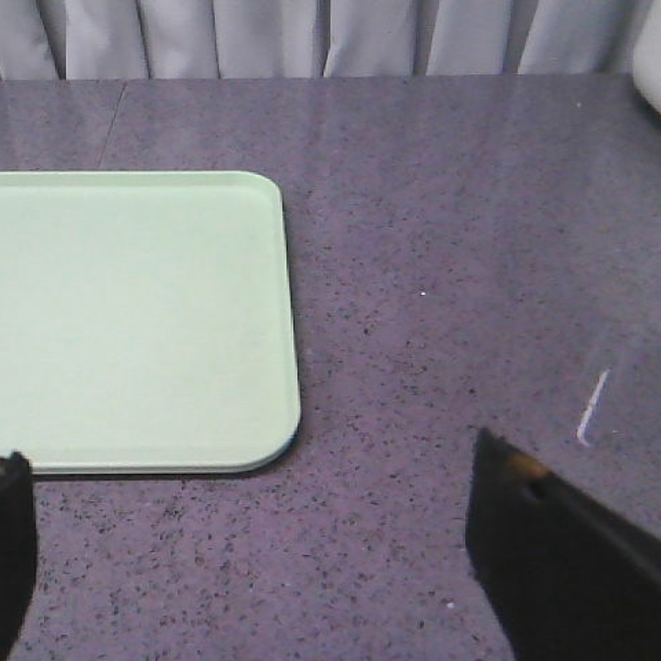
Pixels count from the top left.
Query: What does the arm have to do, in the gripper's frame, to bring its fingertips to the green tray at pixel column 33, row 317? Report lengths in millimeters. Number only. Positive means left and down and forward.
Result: 123, 71, 275
